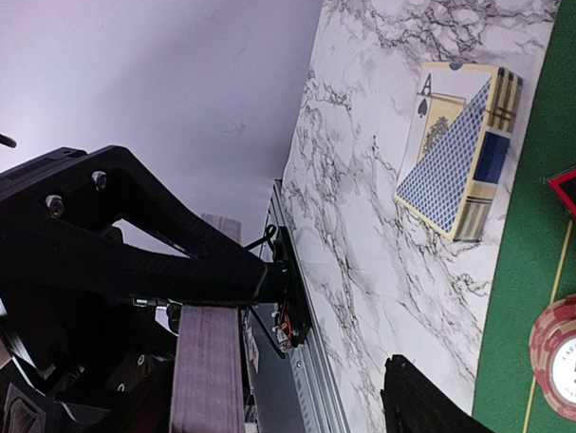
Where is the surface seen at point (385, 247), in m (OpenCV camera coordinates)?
(0.077, 0.024, 0.249)

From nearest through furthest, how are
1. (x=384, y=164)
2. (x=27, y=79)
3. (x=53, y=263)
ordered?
1. (x=53, y=263)
2. (x=384, y=164)
3. (x=27, y=79)

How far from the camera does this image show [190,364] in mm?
62

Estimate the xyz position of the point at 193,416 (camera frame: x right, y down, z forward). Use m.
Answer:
(-0.018, 0.038, 0.052)

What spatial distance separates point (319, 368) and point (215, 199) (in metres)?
0.393

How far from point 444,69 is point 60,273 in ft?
0.638

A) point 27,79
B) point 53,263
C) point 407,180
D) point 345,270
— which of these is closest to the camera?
point 53,263

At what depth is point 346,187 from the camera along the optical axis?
32.3 cm

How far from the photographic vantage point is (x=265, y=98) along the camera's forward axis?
20.59 inches

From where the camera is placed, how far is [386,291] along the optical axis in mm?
242

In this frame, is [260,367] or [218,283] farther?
[260,367]

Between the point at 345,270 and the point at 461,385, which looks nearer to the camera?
the point at 461,385

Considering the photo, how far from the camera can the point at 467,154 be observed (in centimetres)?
14.2

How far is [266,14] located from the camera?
434mm

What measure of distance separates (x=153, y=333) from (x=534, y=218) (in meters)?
0.189

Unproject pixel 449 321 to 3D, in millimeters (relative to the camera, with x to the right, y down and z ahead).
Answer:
(96, 62, 172)

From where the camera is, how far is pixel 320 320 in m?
0.372

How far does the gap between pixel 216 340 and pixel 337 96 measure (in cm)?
33.7

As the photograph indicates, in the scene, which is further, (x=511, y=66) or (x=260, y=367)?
(x=260, y=367)

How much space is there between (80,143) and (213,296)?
0.577m

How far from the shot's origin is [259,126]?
557mm

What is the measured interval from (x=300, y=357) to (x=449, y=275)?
1.016 feet

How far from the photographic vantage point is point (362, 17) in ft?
0.947
